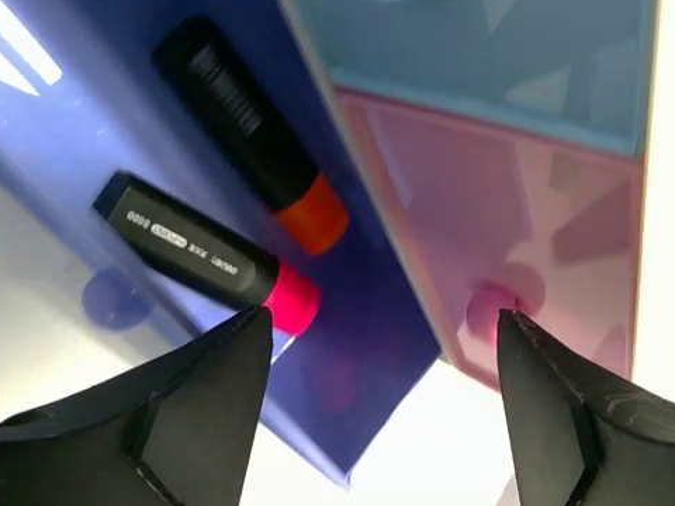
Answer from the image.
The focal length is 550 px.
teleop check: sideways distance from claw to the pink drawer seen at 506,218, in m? 0.030 m to the right
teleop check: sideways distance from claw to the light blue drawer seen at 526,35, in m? 0.025 m to the right
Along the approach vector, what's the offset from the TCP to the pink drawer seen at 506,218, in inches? Approx. 0.3 in
